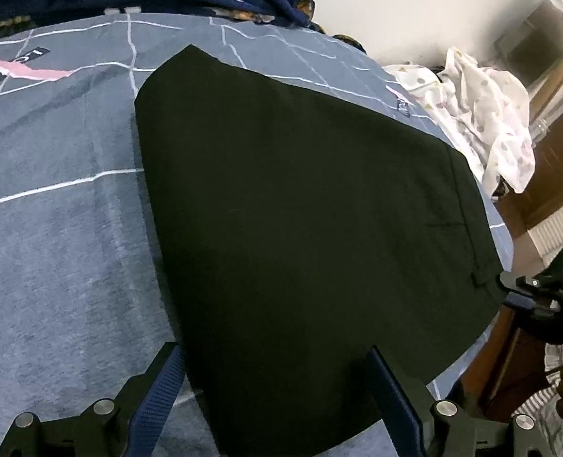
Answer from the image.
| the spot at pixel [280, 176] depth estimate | 16.5 centimeters |
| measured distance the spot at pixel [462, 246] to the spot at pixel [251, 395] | 21.0 centimeters |
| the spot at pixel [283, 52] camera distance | 36.6 centimeters |
